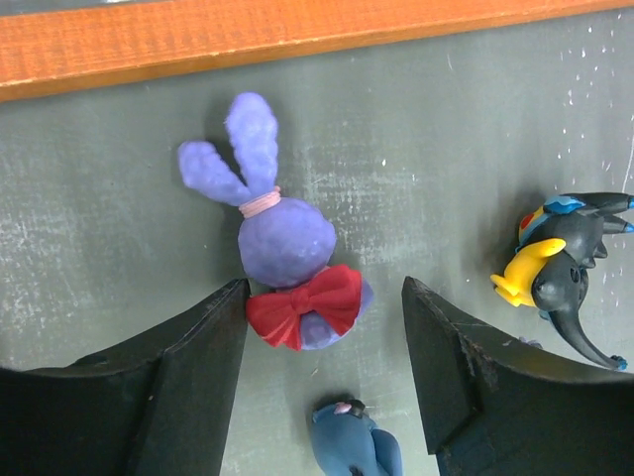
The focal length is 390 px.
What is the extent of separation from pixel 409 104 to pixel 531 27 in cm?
7.4

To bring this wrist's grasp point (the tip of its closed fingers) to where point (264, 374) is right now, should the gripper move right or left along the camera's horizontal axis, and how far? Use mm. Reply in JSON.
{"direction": "left", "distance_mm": 25}

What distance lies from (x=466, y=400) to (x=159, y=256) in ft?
0.380

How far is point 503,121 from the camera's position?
0.601ft

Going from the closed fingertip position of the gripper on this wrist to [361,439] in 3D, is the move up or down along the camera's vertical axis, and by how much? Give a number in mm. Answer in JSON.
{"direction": "down", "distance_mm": 63}

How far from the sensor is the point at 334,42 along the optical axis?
0.132 meters

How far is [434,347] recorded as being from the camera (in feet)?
0.349

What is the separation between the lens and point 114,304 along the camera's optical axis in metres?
0.144

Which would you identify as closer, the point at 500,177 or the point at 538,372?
the point at 538,372

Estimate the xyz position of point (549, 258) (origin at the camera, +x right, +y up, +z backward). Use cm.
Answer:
(9.8, -0.8, -16.5)

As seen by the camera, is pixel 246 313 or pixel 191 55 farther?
pixel 246 313

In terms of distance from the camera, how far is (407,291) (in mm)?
142

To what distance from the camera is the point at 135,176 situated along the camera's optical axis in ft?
0.459

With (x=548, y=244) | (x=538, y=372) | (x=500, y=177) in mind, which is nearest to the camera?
(x=538, y=372)

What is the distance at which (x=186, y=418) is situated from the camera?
8.6 cm

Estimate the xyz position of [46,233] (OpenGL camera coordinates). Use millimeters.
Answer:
(-97, 2, -134)

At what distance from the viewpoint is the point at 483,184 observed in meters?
0.185

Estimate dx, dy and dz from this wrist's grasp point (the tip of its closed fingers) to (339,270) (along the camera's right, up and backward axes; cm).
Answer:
(0.5, 0.9, 1.8)

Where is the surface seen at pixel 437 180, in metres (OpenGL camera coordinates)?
(0.053, 0.026, -0.177)

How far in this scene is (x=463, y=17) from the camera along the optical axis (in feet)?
0.465

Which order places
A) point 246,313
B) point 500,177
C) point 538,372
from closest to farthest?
1. point 538,372
2. point 246,313
3. point 500,177

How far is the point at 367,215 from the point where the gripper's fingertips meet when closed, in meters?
0.040

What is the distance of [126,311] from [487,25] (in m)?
0.179

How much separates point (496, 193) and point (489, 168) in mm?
13

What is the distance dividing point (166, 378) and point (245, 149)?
0.080 meters

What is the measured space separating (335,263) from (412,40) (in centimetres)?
10.1

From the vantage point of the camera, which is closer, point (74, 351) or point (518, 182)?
point (74, 351)
